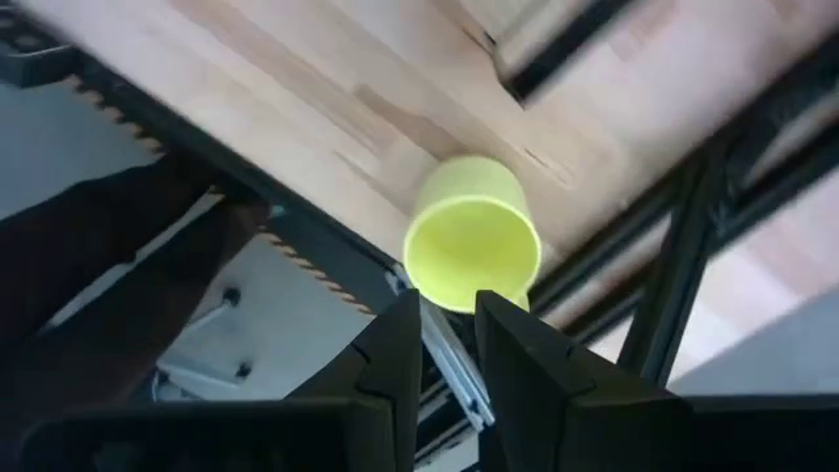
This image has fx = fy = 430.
[request] In a straight line, how far is the yellow mug from the fingertips?
[A] 23.7 cm
[B] 16.2 cm
[reply] A
